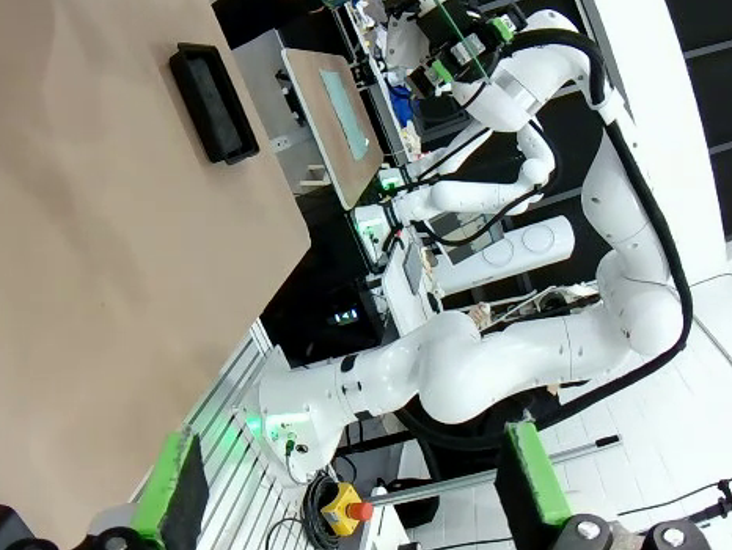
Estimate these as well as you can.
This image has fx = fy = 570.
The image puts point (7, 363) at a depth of 35.2 cm.
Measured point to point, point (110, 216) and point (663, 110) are 472.7 cm apart.
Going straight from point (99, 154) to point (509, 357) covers 62.6 cm.
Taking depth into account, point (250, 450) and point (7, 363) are 59.7 cm apart.
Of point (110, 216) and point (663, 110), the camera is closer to point (110, 216).
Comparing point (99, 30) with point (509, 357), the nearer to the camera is point (99, 30).
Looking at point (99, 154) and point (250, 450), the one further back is point (250, 450).
